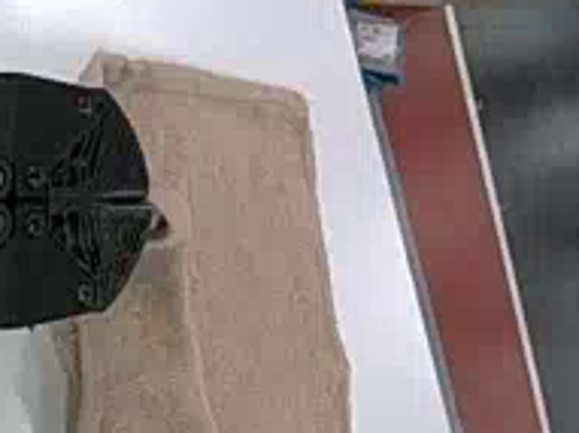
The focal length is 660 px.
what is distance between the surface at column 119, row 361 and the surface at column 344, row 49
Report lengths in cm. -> 32.9 centimetres
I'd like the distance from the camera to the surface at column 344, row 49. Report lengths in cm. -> Looks like 53.7 centimetres.
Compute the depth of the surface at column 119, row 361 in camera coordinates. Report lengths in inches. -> I'd estimate 12.1 inches.
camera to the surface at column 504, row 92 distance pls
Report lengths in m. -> It's 3.479 metres away.
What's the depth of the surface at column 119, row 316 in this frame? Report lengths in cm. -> The depth is 31.3 centimetres.
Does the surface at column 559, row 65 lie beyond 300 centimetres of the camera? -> yes
